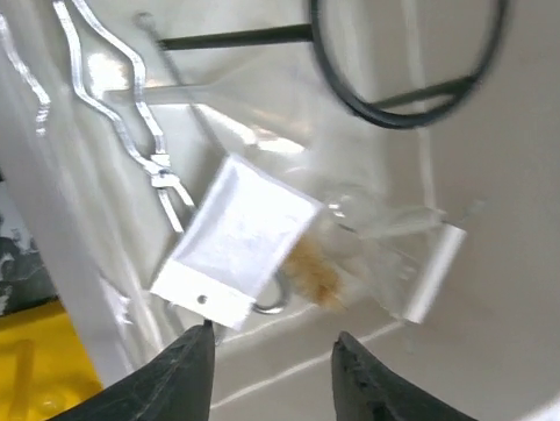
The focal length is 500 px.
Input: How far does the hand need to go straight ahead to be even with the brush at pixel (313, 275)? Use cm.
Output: About 13.0 centimetres, forward only.
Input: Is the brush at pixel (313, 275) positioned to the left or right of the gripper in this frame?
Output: Right, no doubt.
